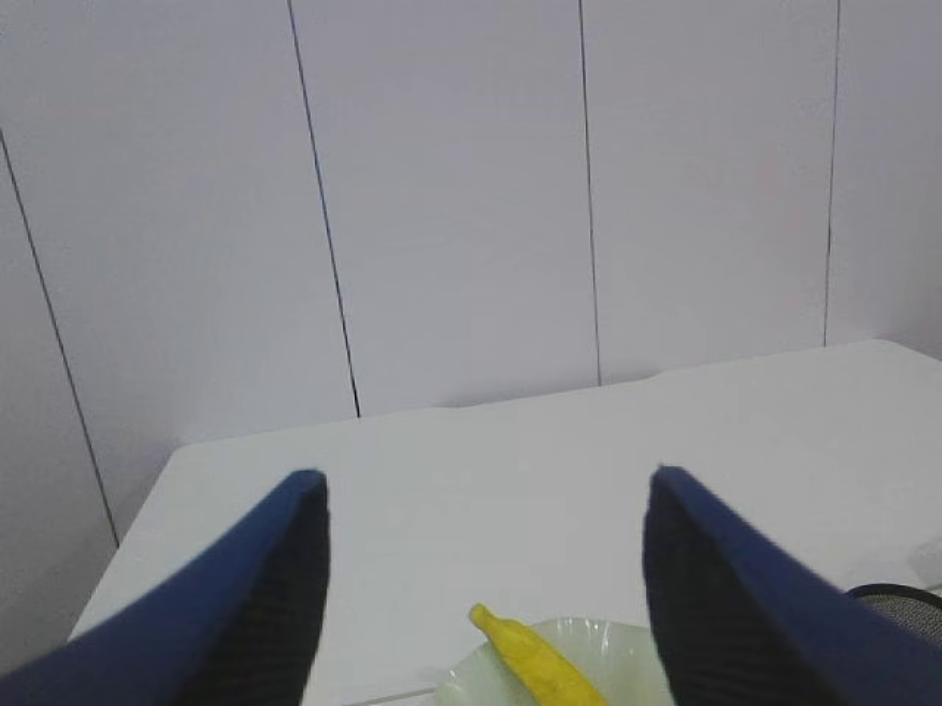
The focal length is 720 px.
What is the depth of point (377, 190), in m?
1.04
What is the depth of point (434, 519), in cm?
83.5
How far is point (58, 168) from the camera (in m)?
0.97
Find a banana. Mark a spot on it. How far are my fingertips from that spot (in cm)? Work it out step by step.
Where the fingertips would meet: at (486, 519), depth ≈ 12.0 cm
Banana: at (539, 655), depth ≈ 53.8 cm
Ahead = object depth − fingertip depth = 53.8 − 12.0 = 41.8 cm
Right of the fingertips ≈ 4.7 cm
Down from the fingertips ≈ 21.0 cm
Distance = √(ahead² + right² + down²) = √(41.8² + 4.7² + 21.0²) = 47.0 cm
